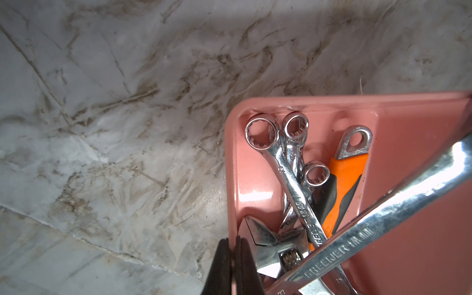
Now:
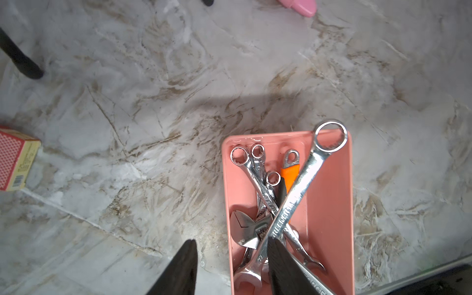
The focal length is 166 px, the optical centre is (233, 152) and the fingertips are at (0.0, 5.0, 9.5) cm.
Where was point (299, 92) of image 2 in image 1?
[392, 7]
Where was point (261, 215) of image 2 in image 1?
[287, 227]
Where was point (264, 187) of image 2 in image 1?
[298, 188]
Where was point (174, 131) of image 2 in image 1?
[146, 83]
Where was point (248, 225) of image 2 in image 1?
[266, 244]
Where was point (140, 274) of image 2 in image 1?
[118, 282]
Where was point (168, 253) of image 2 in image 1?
[151, 261]
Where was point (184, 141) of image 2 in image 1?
[164, 102]
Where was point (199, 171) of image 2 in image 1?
[193, 154]
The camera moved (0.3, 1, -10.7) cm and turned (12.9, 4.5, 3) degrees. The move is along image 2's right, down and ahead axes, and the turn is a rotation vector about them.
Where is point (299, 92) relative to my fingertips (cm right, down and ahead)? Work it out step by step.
Same point in image 1: (392, 7)
Lens distortion: small
Corrected for the turn = (392, 7) rotated by (-12.9, -4.5, -3) degrees = (344, 63)
Parallax in x = 344 - 299 = 45 px
Pixels from centre = 344 - 233 = 111 px
Depth = (focal length * move right - pixels from centre * move ahead) / parallax = (166 * 0.3 - 111 * (-10.7)) / 45 = (49.8 - (-1187.7)) / 45 = 1237.5 / 45 = 27.5 cm
Right of the camera: about 11.0 cm
Down from the camera: about -9.4 cm
From the fingertips = (right, down, depth) - fingertips = (11.0, -9.4, 27.5) - (0.0, 5.0, 9.5) = (11.0, -14.4, 18.0) cm
Between the fingers? no
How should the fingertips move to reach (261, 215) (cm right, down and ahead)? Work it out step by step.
Same point in image 1: (287, 227)
Lens distortion: small
Corrected for the turn = (287, 227) rotated by (-12.9, -4.5, -3) degrees = (285, 272)
Parallax in y = 272 - 215 = 57 px
Pixels from centre = 272 - 152 = 120 px
Depth = (focal length * move down - pixels from centre * move ahead) / parallax = (166 * 1 - 120 * (-10.7)) / 57 = (166 - (-1284)) / 57 = 1450 / 57 = 25.4 cm
Right of the camera: about 4.4 cm
Down from the camera: about 9.1 cm
From the fingertips = (right, down, depth) - fingertips = (4.4, 9.1, 25.4) - (0.0, 5.0, 9.5) = (4.4, 4.1, 15.9) cm
Between the fingers? no
